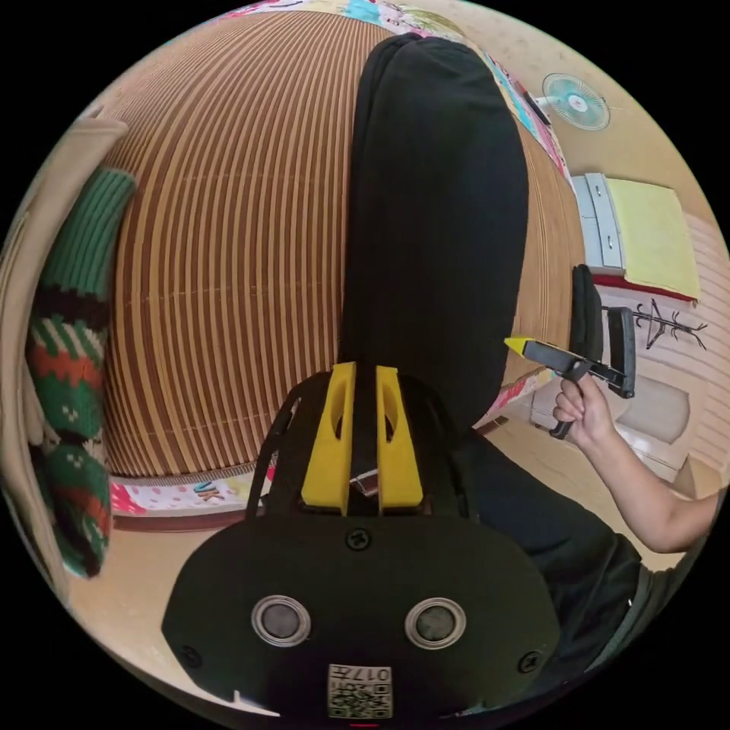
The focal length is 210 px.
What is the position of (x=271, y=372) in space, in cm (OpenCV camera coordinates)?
(-7.8, 0.0, 16.2)

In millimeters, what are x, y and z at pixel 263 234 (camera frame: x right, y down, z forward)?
(-80, -105, 132)

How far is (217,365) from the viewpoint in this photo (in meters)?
0.14

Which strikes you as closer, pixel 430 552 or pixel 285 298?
pixel 430 552

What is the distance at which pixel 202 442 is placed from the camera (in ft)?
0.46

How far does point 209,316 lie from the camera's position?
0.13 meters

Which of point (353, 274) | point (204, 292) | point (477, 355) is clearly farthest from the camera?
point (477, 355)

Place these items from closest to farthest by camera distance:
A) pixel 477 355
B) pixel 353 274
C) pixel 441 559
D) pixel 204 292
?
pixel 441 559, pixel 204 292, pixel 353 274, pixel 477 355

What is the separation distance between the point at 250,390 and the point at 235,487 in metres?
0.11

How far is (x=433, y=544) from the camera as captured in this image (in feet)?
0.14

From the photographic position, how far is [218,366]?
13.8cm

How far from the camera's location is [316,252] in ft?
0.51

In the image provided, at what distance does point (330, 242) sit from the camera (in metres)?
0.16

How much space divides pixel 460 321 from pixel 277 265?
205 millimetres

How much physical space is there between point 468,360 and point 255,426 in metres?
0.26

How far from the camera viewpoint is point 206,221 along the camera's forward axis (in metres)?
0.11

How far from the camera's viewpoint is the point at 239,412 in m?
0.15

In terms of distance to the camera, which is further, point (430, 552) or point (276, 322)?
point (276, 322)

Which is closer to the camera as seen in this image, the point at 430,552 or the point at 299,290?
the point at 430,552

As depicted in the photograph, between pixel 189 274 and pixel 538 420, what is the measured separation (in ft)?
9.64

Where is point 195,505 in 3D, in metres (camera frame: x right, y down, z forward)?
(-0.183, 0.140, 0.155)

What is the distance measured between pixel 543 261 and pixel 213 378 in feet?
2.14

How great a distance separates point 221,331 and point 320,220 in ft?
0.39
